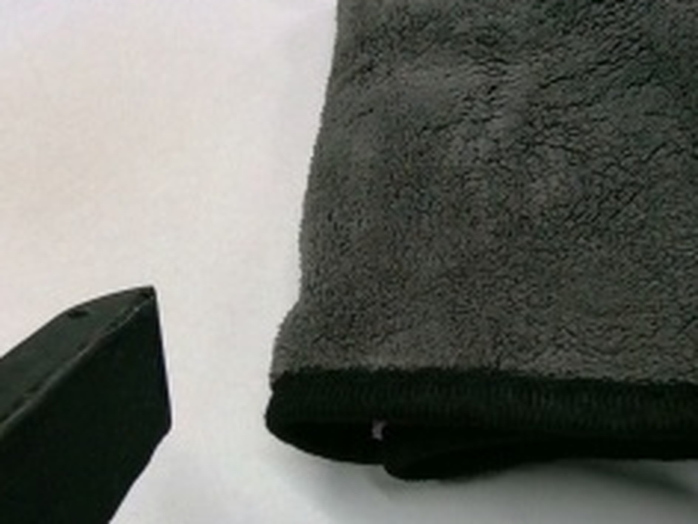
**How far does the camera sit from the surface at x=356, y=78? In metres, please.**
About 0.188 m

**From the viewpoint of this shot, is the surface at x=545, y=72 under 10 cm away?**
No

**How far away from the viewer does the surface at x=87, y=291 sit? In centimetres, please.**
About 20.1 cm

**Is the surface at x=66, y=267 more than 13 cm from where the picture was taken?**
Yes

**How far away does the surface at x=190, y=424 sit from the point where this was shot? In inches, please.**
About 6.3 in

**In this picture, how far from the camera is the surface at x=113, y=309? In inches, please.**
About 3.4 in

